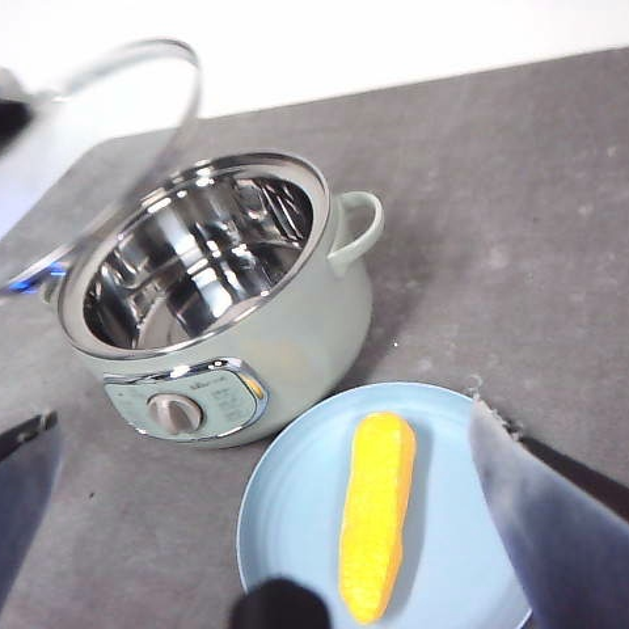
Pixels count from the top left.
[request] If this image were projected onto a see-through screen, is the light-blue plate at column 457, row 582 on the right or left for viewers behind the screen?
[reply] Left
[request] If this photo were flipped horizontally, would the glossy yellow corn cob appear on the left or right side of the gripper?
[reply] Left
